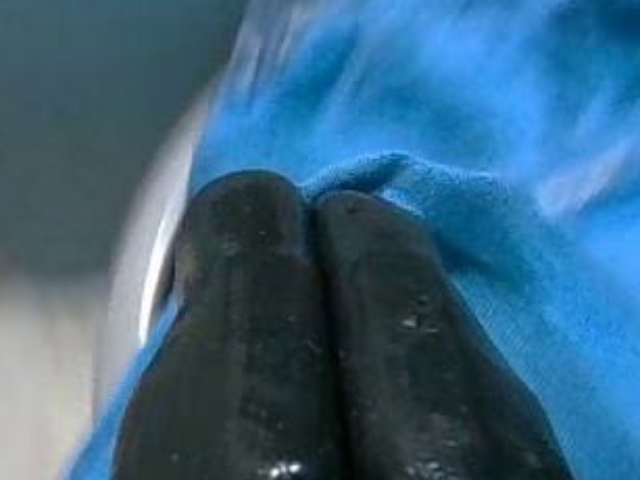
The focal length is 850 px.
What is the depth value of the surface at (265, 312)? -> 67 mm
How far from the camera would you say the surface at (101, 105) is? -> 297 mm
What depth does the camera see the surface at (282, 339) at? -> 65 mm
Does the surface at (557, 349) sit beyond the 300 mm mark from the camera? (yes/no) -> no
Is the surface at (301, 368) nearer the camera than the surface at (518, 151) is? (yes/no) -> yes
Is the surface at (128, 299) more than 110 mm from where the picture was taken? (yes/no) -> yes
